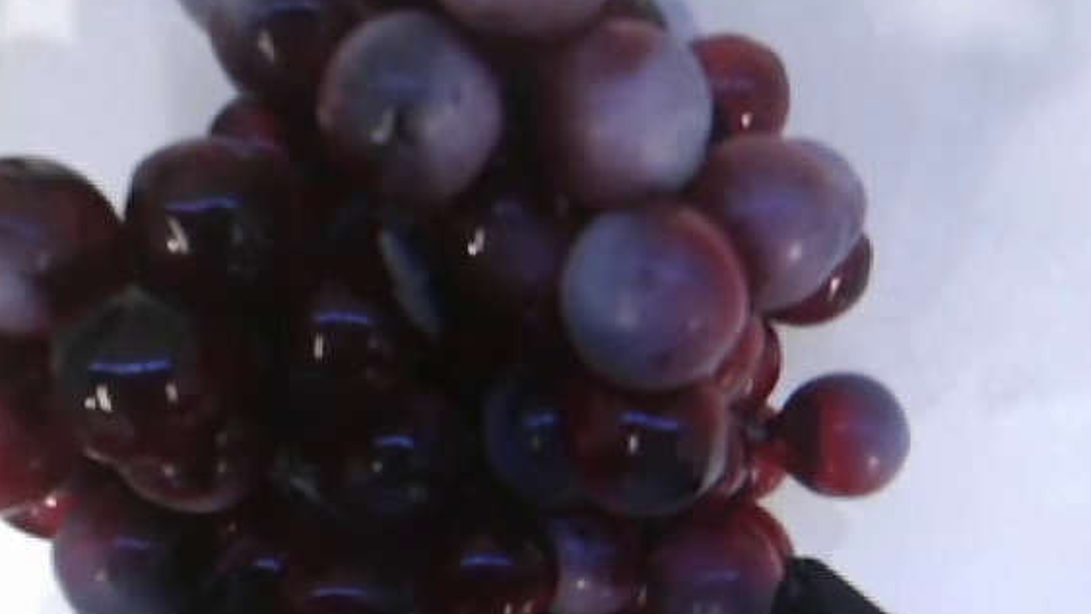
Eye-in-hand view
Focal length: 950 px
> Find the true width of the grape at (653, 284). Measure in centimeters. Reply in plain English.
The grape at (653, 284) is roughly 1.8 centimeters across.
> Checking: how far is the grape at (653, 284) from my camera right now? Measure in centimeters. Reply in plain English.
Along the camera's viewing axis, the grape at (653, 284) is 9.2 centimeters out.
